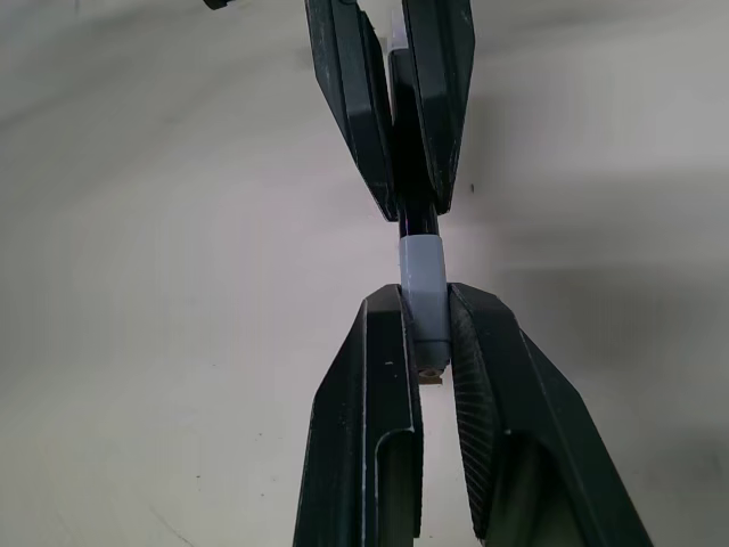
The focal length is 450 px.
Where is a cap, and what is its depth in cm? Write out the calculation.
Position in the image: (419, 274)
Endpoints: (420, 235), (430, 375)
Size in pixels = sqrt((430 - 420)**2 + (375 - 235)**2) = 140 px
True size ~ 3.0 cm
Depth = focal length * true size / size in pixels = 450 * 3.0 / 140 = 9.6 cm
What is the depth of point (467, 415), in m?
0.076
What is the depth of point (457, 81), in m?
0.099
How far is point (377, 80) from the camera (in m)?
0.103
